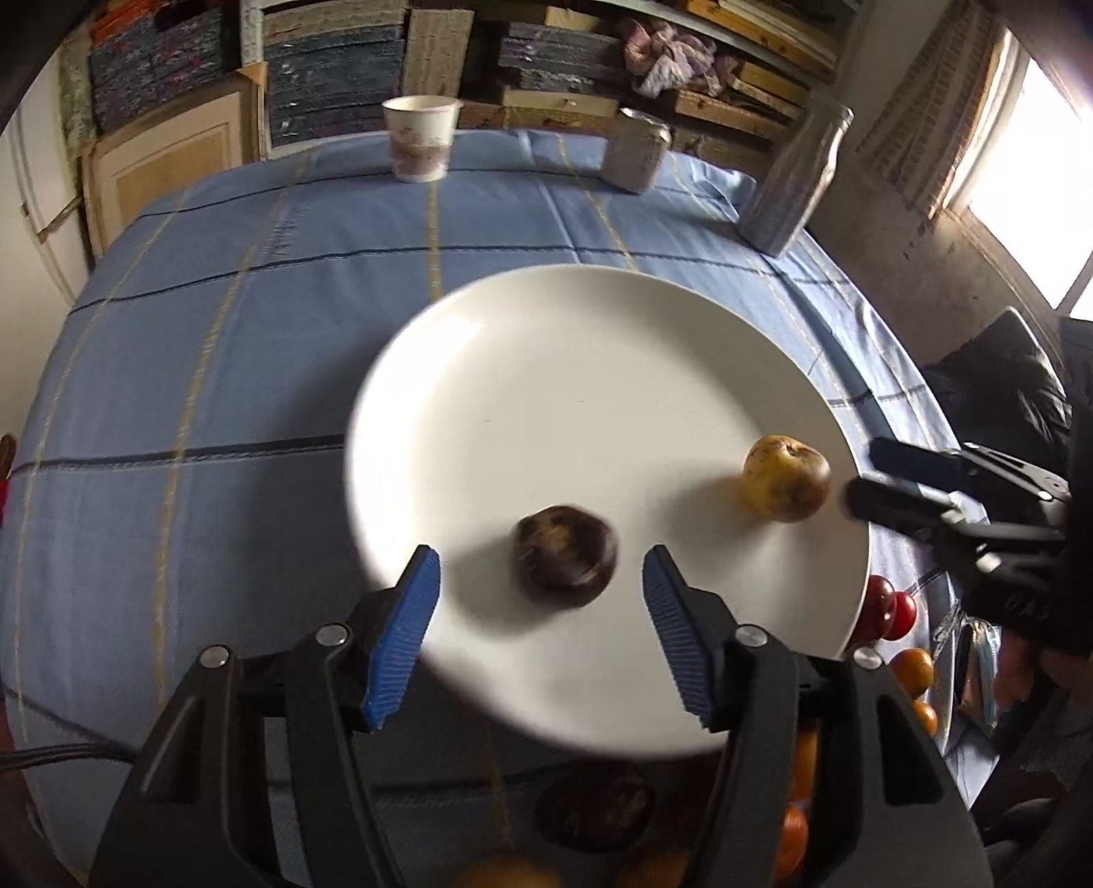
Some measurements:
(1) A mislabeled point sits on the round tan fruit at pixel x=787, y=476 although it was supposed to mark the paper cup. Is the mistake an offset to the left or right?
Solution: Right.
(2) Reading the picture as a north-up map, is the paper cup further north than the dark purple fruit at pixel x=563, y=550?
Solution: Yes.
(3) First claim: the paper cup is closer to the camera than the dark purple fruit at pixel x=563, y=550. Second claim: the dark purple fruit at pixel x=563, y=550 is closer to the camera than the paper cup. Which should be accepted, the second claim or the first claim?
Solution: The second claim.
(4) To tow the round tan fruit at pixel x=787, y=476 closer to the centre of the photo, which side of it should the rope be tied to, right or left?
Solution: Left.
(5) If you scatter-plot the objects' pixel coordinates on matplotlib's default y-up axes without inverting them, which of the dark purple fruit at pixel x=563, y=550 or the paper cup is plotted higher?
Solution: The dark purple fruit.
